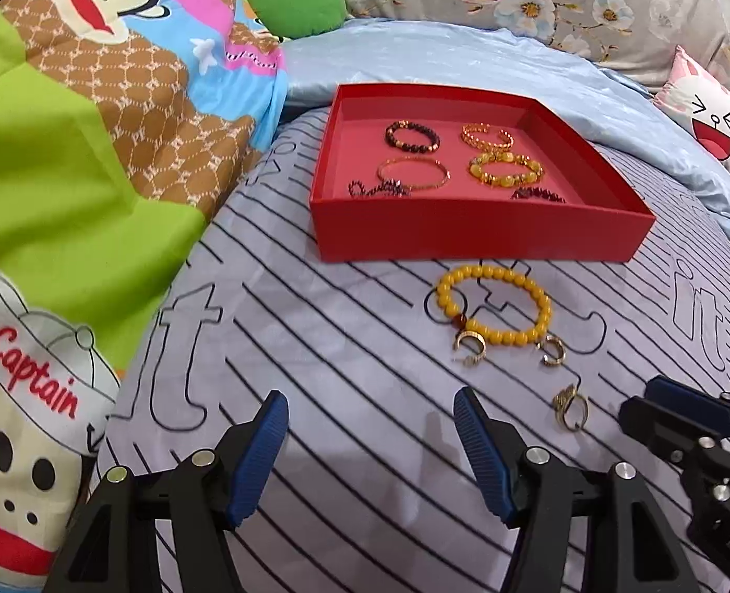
Work out which of point (242, 179) and point (158, 343) is closer to the camera. Use a full sentence.

Depth-wise, of point (242, 179) and point (158, 343), the nearer is point (158, 343).

Pick the farther one: point (290, 37) or point (407, 219). Use a full sentence.

Between point (407, 219) and point (290, 37), the one that lies farther from the camera is point (290, 37).

What's the range from the camera to point (133, 255), in centimetres? Use a full sentence.

Point (133, 255) sits 19.3 cm from the camera.

Which of point (446, 403) and point (575, 291) is at the greater distance from the camera? Use a full sentence.

Of point (446, 403) and point (575, 291), the one with the larger depth is point (575, 291).

